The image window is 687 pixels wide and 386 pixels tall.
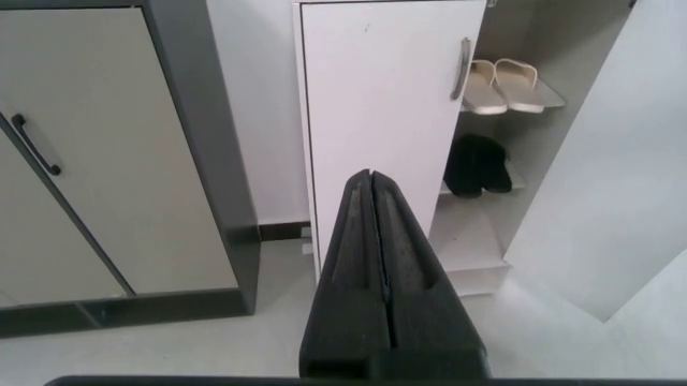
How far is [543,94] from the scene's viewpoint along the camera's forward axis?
628mm

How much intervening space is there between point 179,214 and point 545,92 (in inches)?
26.94

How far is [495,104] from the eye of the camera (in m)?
0.58

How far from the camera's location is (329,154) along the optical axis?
0.55 metres

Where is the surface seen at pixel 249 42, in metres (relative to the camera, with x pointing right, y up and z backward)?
(-0.173, 0.300, -0.679)

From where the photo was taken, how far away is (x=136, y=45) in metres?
0.42

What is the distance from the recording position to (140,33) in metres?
0.41

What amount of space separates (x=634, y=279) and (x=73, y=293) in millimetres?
1102

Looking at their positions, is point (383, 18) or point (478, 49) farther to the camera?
point (478, 49)

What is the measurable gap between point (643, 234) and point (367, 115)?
1.643ft

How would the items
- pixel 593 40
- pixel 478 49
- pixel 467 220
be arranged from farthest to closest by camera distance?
pixel 467 220 > pixel 478 49 > pixel 593 40

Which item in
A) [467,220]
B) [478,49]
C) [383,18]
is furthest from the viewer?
[467,220]

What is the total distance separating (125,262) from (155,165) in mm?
274

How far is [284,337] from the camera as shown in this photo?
2.827 feet

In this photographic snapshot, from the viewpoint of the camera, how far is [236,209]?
0.76 m

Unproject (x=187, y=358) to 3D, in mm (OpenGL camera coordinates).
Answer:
(-357, -373, -829)

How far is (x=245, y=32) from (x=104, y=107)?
0.30 metres

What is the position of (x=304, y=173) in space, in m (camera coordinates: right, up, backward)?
(-0.092, 0.065, -0.910)

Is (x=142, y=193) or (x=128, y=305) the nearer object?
(x=142, y=193)

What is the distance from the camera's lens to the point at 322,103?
19.20 inches

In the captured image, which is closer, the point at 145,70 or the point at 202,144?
the point at 145,70

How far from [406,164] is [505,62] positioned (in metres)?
0.27

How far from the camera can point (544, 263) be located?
757 millimetres
